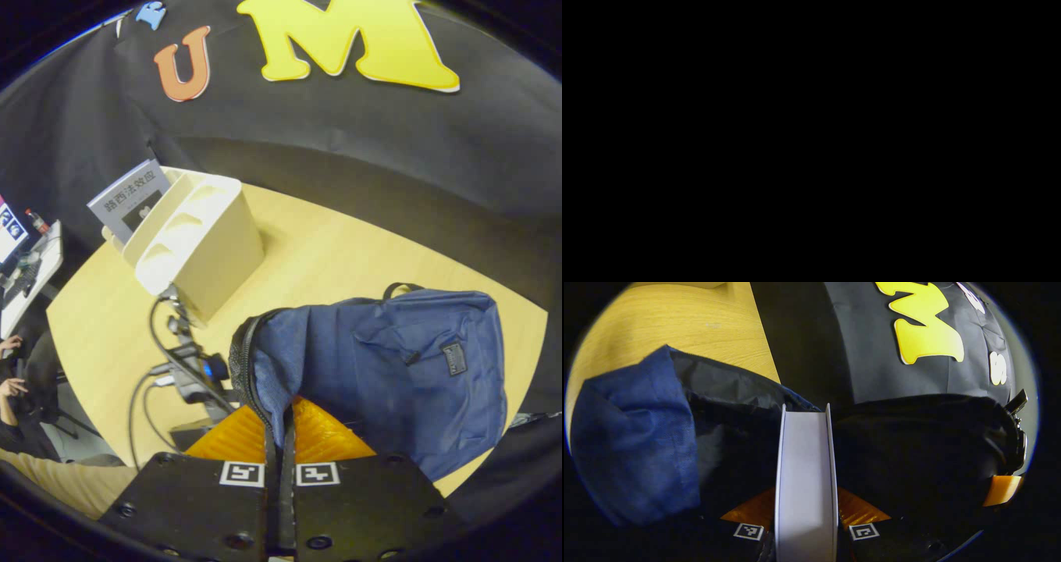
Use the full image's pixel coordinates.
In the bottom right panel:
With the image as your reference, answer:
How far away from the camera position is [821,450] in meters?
0.109

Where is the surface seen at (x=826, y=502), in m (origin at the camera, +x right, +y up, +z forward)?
(0.009, -0.059, 0.089)

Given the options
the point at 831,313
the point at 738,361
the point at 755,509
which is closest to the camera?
the point at 755,509

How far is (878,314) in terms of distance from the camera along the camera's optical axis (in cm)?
29.7

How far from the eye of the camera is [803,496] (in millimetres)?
91

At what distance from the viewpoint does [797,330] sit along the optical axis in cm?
31.7

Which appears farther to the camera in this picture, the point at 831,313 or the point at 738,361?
the point at 831,313

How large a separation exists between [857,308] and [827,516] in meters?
0.454

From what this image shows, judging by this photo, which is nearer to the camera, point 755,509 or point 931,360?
point 755,509

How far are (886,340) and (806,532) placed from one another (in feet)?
1.487

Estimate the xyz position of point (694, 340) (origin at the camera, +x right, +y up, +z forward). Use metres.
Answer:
(-0.148, 0.117, 0.131)

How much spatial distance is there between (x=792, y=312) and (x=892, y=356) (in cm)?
28.5

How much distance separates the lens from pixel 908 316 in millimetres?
291

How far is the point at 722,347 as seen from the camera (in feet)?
0.618

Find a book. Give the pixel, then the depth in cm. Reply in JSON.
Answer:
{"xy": [805, 476], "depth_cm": 9.8}

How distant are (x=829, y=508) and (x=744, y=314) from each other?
1.253 ft

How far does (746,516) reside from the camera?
0.262 feet

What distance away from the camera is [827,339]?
0.323 meters
